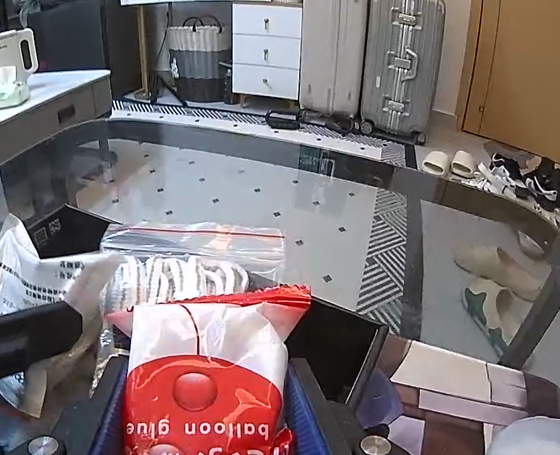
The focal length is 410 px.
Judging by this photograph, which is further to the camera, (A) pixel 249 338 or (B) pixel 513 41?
(B) pixel 513 41

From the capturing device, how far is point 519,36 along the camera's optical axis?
185.1cm

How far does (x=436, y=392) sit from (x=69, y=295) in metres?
0.200

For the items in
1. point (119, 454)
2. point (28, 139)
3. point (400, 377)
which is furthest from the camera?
point (28, 139)

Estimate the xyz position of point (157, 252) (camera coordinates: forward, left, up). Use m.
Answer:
(0.165, 0.051, -0.010)

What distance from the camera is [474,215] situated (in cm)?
43.4

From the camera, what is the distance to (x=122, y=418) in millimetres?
89

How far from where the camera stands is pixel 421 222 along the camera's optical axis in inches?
15.70

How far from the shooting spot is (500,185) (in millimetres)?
1352

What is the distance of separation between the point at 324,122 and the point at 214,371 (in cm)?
196.3

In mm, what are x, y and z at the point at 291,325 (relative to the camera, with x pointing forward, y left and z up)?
(119, -4, -29)

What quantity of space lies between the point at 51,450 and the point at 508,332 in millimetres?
298

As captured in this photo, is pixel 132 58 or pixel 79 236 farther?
pixel 132 58

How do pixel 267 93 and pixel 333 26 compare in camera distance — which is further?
pixel 267 93

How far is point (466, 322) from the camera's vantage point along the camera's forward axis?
0.883ft

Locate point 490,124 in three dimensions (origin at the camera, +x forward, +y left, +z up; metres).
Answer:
(2.186, -1.300, 0.641)

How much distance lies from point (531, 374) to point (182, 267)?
0.786 ft

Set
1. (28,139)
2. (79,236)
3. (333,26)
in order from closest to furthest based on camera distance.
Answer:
(79,236) < (28,139) < (333,26)

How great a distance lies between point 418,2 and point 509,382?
5.843 ft

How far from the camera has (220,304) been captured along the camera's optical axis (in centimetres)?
11.4

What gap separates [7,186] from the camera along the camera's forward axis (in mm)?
386

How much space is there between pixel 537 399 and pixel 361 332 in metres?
0.163

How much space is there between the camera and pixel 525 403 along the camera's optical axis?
8.08 inches
